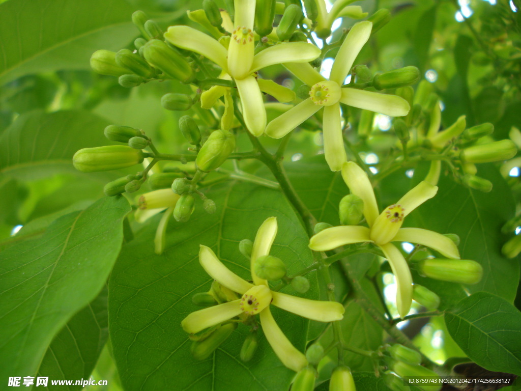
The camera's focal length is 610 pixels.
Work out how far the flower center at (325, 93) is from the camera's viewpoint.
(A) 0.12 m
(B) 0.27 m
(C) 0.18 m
A
